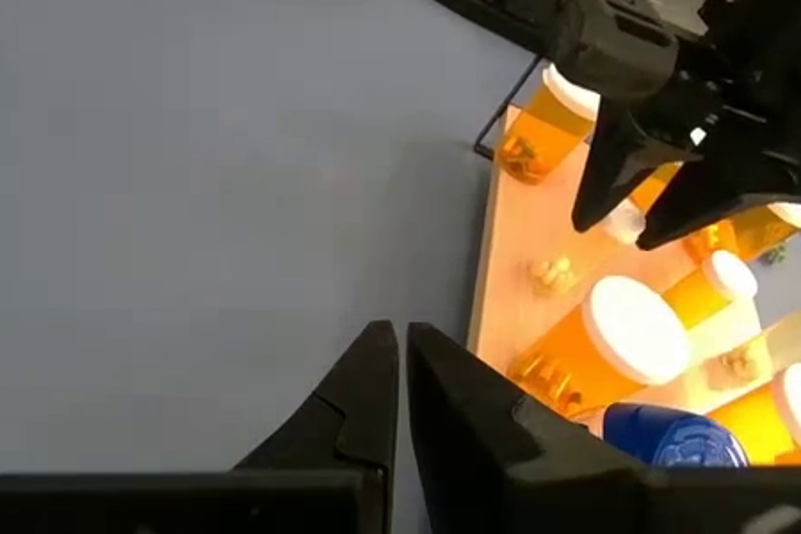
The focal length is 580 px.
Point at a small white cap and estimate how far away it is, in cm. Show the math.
Position in the image: (632, 323)
Endpoints: (592, 288), (677, 372)
Apparent size = √((677 - 592)² + (372 - 288)²) = 120 px
Physical size ≈ 4.2 cm
Depth = focal length × physical size / apparent size = 580 × 4.2 / 120 = 20.3 cm
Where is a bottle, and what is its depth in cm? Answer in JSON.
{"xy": [798, 420], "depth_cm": 23.0}
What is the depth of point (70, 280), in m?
0.27
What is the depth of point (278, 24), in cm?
44.5
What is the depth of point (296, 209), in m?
0.34
